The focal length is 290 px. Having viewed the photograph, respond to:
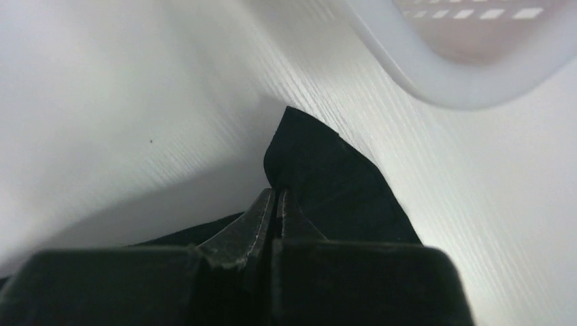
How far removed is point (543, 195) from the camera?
237 millimetres

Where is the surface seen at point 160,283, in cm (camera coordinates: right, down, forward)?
(-1.4, 1.4, 3.2)

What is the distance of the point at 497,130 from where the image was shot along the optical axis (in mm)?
215

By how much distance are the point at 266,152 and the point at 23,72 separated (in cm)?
14.8

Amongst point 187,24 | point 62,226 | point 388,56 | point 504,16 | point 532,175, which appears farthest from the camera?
point 532,175

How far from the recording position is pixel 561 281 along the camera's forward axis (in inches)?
10.45

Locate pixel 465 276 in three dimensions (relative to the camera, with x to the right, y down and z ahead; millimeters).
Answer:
(155, 99, 248)

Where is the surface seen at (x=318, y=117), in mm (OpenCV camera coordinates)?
(22, -29, 195)

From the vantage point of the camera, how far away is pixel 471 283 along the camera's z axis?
25.1 centimetres

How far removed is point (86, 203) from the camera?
189 millimetres

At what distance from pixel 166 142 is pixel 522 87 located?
180mm

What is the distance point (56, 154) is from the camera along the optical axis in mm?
179

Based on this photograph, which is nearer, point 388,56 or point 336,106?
point 388,56

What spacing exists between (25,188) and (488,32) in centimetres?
26.1

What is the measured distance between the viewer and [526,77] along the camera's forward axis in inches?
3.75

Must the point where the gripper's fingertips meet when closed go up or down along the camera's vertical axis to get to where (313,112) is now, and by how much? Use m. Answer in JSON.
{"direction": "up", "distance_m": 0.050}

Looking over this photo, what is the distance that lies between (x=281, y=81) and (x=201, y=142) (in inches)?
2.54

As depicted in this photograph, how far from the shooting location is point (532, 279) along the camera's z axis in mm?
260

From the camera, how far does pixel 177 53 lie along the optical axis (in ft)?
0.569

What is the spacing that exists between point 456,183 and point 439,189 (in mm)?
14

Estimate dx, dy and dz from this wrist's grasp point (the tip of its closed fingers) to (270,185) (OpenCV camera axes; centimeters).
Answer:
(-0.4, -0.2, 5.3)

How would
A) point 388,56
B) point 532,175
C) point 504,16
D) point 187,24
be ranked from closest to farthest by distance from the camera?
point 388,56 < point 504,16 < point 187,24 < point 532,175

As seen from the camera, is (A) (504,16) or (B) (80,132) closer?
(A) (504,16)

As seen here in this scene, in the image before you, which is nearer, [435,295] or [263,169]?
[435,295]

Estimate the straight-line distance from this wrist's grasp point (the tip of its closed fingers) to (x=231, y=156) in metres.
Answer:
0.057

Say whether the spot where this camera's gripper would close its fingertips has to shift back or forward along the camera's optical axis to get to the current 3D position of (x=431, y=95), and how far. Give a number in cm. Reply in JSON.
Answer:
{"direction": "back", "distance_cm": 5.7}

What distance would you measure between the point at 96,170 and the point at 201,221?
0.074 metres
